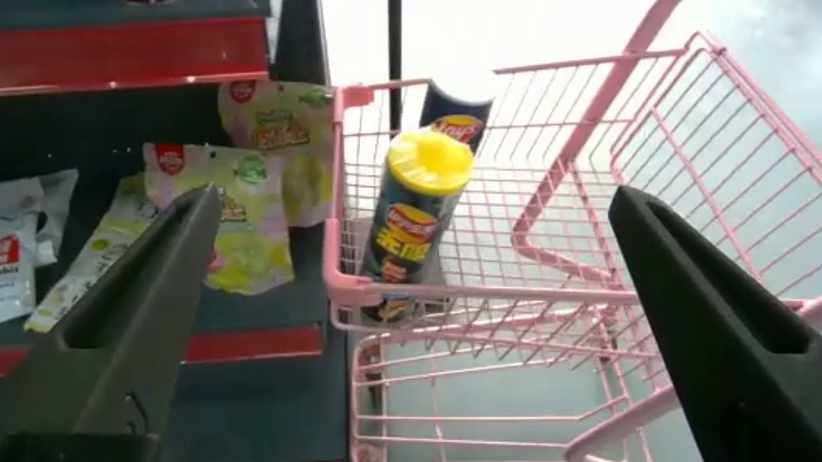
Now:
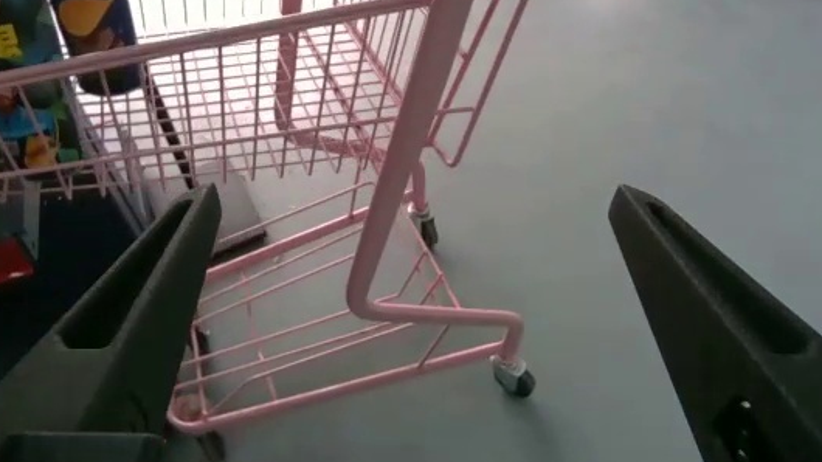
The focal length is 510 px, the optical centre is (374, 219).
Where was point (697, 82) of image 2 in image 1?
out of view
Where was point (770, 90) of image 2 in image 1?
out of view
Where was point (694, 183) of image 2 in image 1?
out of view
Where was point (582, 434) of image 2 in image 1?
out of view
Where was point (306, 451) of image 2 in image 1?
out of view
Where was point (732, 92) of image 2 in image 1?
out of view
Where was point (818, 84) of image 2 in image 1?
out of view
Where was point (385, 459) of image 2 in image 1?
out of view
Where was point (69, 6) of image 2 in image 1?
hidden
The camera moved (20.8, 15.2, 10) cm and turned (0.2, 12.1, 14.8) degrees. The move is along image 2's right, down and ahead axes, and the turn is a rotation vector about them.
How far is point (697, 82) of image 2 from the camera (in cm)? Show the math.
Same point in image 1: out of view, so can't triangulate
Depth ≈ 162.6 cm
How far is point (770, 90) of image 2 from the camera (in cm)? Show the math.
Same point in image 1: out of view, so can't triangulate
Depth ≈ 160.3 cm
